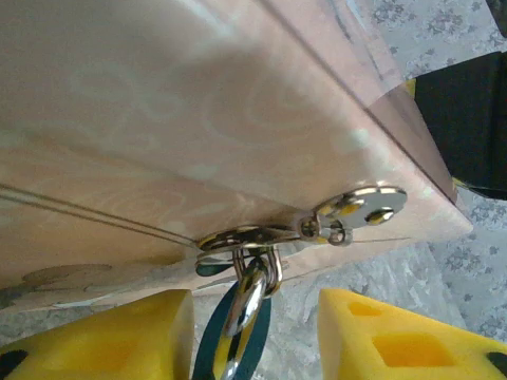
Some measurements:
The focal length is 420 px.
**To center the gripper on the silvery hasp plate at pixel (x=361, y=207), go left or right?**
Right.

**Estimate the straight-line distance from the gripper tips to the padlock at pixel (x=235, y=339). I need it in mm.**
Roughly 8 mm.

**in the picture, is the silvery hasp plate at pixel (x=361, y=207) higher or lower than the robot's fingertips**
Higher.

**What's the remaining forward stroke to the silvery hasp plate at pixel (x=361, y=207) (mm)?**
Roughly 7 mm.

